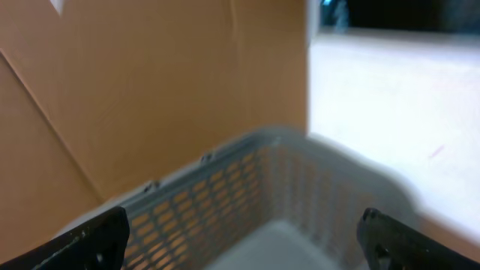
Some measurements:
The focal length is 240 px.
Operator: left/right distance from the fingertips to the grey basket near [275, 178]
Robot: Taken left-right from the claw, the grey basket near [275, 178] is located 6.9 cm right.
Operator: Quick one: depth of the grey basket near [275, 178]?
Robot: Relative to the camera, the grey basket near [275, 178] sits at a depth of 49.2 cm.
